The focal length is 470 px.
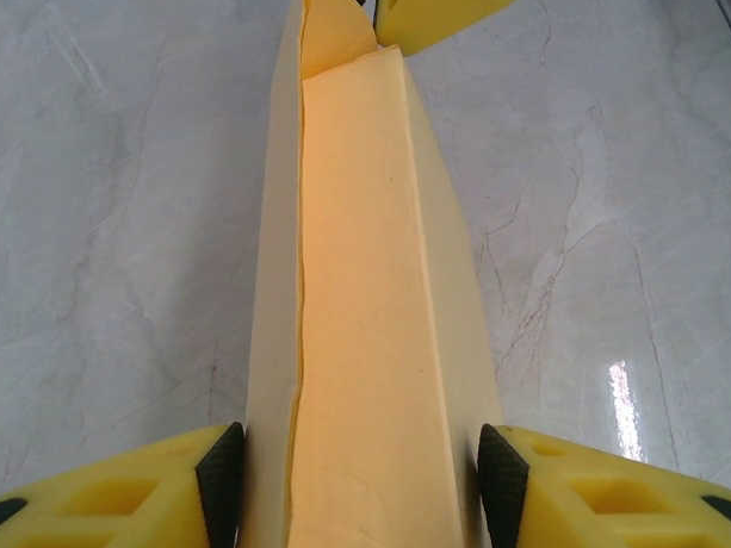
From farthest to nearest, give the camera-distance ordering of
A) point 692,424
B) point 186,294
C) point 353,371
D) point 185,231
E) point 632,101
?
point 632,101 → point 185,231 → point 186,294 → point 692,424 → point 353,371

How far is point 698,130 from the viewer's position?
261mm

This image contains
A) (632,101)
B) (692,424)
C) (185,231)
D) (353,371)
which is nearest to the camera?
(353,371)

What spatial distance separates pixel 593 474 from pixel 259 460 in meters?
0.055

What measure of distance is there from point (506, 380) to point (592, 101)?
0.186 metres

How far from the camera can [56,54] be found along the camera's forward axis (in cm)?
34.4

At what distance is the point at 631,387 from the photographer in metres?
0.189

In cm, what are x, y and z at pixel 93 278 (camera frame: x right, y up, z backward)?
(-13.7, -0.2, -23.3)

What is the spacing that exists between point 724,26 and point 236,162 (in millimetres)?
328

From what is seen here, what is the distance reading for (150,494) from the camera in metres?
0.063

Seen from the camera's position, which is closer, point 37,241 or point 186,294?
point 186,294

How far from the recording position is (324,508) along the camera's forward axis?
0.076 m

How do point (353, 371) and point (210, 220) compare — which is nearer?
point (353, 371)

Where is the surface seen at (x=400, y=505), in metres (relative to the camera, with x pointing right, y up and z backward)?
(0.006, -0.037, -0.074)

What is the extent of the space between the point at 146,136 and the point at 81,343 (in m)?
0.139

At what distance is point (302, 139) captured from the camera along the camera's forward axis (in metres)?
0.124

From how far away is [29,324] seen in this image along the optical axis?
0.725 feet

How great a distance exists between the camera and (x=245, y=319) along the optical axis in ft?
0.707

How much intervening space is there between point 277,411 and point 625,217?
21.3cm

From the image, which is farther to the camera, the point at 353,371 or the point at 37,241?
the point at 37,241

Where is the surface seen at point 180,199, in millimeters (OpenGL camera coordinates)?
(-102, 41, -257)

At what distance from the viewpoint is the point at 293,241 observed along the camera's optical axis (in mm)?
105

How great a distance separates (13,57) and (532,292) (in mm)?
402
